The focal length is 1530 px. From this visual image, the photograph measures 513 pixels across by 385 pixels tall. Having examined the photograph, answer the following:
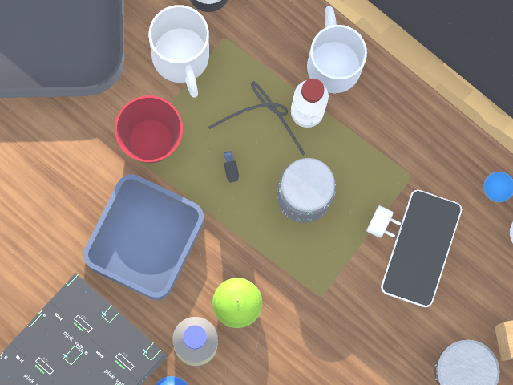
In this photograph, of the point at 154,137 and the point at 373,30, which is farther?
the point at 373,30

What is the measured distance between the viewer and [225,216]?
6.984 ft

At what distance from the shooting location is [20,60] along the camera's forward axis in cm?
215.7

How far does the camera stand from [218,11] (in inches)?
85.86

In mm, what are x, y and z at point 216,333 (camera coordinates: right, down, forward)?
(-53, 185, 2010)

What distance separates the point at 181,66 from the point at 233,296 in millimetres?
318

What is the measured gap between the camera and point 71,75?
215.5cm

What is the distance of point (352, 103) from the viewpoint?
7.096 ft

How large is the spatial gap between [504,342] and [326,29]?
0.489 m

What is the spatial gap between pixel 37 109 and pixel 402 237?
0.542 metres

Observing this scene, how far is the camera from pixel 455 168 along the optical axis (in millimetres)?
2151

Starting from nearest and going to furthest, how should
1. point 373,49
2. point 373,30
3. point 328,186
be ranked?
1. point 328,186
2. point 373,49
3. point 373,30

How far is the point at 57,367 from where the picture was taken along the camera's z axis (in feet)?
6.646

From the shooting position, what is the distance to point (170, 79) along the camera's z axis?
2154 millimetres

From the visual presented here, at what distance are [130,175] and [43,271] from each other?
179 millimetres

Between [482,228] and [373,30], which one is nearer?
[482,228]

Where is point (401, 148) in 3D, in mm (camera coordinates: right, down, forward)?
(204, -61, 2153)
